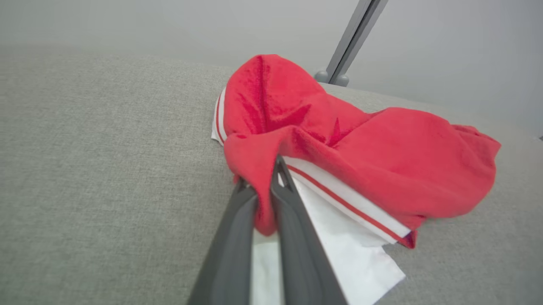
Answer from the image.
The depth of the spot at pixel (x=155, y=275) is 12.6 cm.
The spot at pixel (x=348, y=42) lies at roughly 55.8 cm from the camera.
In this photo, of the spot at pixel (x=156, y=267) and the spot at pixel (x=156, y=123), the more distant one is the spot at pixel (x=156, y=123).
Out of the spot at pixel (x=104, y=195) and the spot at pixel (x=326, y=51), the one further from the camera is the spot at pixel (x=326, y=51).
